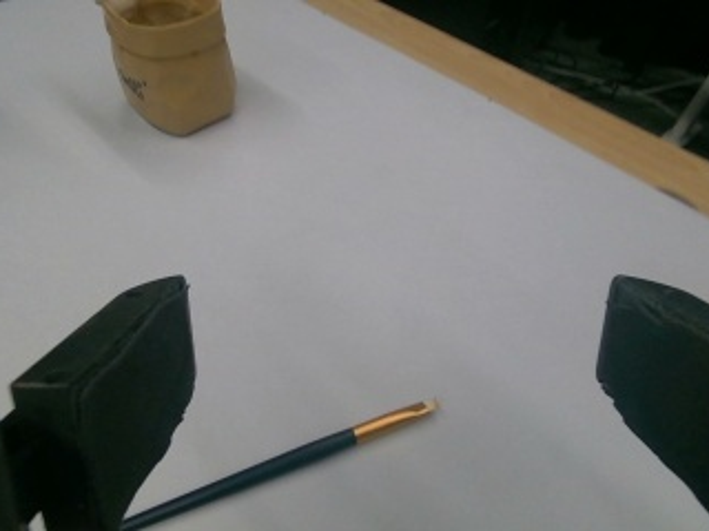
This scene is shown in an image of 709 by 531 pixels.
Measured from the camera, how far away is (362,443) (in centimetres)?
20.9

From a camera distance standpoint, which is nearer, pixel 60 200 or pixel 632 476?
pixel 632 476

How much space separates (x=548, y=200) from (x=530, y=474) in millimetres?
185

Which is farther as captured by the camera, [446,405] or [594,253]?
[594,253]

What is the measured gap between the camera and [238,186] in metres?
0.309

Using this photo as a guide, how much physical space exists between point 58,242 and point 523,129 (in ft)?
1.075

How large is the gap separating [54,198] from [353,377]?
0.214 m

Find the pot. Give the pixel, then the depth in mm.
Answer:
[173,67], 299 mm

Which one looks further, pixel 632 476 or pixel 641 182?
pixel 641 182

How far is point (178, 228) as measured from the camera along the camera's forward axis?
0.925 feet

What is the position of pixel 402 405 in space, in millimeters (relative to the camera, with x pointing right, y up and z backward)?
(22, -65, -222)

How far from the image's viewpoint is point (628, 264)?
290 millimetres

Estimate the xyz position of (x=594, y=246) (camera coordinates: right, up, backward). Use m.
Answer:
(0.148, 0.012, -0.297)

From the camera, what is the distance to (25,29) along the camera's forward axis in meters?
0.418

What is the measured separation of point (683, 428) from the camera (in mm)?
71

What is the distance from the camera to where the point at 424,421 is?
0.218 metres

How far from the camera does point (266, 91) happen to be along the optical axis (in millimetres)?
381

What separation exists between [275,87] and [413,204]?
16.3cm

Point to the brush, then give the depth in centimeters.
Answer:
(304, 454), 20.0 centimeters
